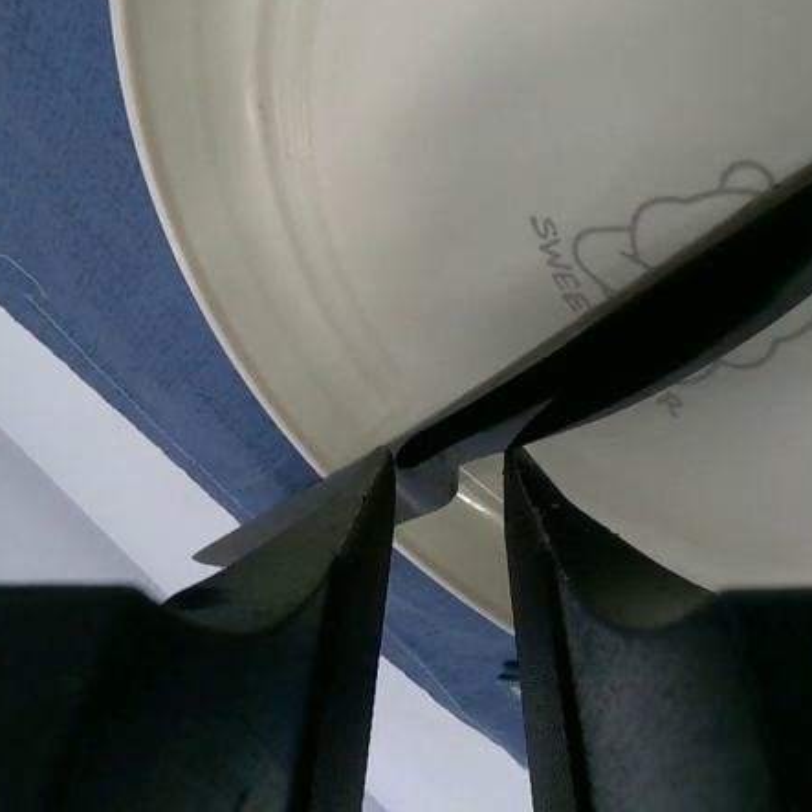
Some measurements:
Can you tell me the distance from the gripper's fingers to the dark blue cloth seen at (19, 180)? About 0.165 m.
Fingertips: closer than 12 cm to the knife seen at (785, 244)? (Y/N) Y.
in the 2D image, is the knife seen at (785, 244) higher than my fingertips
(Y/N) Y.
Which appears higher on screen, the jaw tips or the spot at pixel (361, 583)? The jaw tips.
